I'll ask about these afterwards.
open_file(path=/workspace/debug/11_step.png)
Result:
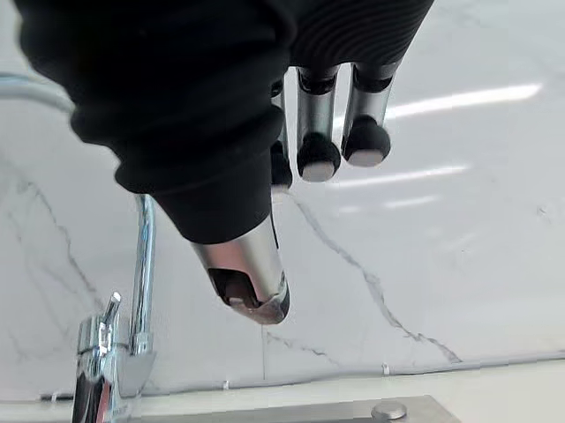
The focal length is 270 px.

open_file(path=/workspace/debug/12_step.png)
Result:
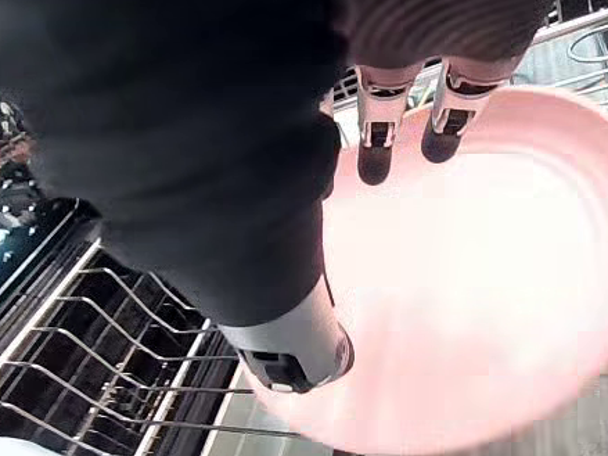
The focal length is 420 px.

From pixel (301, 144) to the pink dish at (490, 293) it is 0.13 m.
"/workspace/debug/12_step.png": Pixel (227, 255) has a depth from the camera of 0.07 m.
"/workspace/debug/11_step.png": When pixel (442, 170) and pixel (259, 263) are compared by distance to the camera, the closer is pixel (259, 263).
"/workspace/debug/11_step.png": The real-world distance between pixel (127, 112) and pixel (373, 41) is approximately 0.06 m.
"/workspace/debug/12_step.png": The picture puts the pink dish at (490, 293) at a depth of 0.17 m.
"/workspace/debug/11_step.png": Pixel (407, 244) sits 0.34 m from the camera.
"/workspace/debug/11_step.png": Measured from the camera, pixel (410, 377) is 0.35 m away.
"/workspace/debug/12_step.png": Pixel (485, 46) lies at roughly 0.08 m from the camera.
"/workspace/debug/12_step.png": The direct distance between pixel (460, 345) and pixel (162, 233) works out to 0.13 m.
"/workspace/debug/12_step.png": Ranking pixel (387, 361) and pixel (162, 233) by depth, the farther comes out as pixel (387, 361).
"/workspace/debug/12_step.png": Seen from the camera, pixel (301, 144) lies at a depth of 0.06 m.
